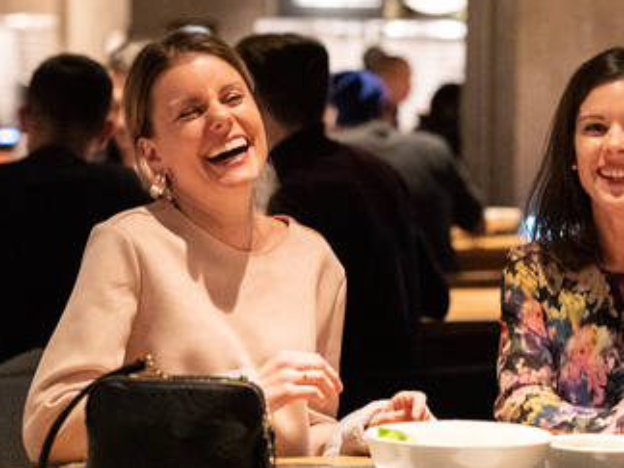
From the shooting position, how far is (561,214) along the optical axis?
348cm

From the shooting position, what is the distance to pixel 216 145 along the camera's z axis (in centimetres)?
297

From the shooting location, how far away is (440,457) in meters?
2.33

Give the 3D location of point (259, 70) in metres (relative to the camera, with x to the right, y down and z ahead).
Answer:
(-0.14, -0.44, 5.09)

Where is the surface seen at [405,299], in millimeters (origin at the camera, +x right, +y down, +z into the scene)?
(246, 172, 4945)

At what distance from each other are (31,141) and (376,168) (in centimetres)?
93

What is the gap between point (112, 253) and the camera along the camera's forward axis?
2.88 m

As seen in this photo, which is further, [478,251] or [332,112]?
[332,112]

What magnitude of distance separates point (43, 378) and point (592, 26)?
235 inches

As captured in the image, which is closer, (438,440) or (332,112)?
(438,440)

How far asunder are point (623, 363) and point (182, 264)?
2.87 ft

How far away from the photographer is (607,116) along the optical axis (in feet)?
11.1

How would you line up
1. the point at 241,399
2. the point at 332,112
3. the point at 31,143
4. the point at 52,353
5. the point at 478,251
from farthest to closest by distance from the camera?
the point at 332,112 > the point at 478,251 > the point at 31,143 > the point at 52,353 > the point at 241,399

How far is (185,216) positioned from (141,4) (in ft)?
34.8

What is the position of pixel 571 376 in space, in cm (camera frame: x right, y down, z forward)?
(46, 25, 333)

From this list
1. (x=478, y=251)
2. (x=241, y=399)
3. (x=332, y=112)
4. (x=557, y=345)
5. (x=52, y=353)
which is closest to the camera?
(x=241, y=399)

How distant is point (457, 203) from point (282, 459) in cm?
517

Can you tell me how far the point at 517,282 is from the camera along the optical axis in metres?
3.38

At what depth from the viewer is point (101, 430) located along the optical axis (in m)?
2.32

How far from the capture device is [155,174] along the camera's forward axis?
3.03 metres

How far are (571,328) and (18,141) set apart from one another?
581 centimetres

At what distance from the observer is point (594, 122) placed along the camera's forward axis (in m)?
3.41

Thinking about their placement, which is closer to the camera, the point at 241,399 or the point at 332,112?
the point at 241,399
